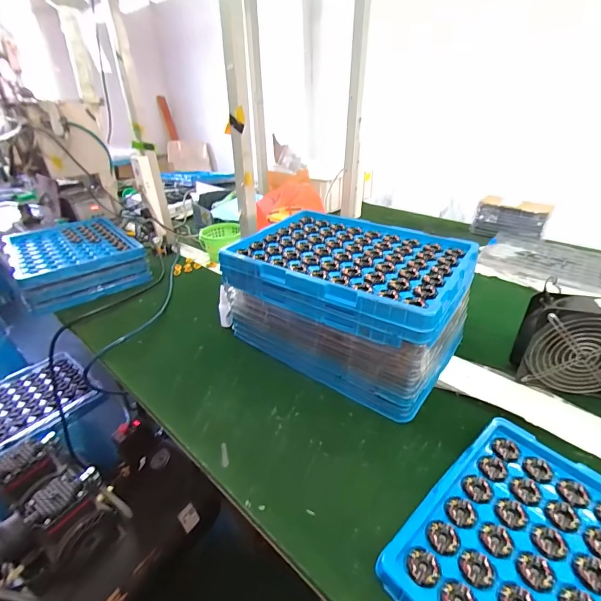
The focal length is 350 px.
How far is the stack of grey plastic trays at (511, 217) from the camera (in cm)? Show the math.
Opposite edges: (474, 214), (545, 225)
Actual size ≈ 22.9 cm
Apparent size = sqrt((545 - 474)^2 + (225 - 214)^2) = 72 px
Depth = focal length * actual size / apparent size = 350 * 22.9 / 72 = 111.3 cm
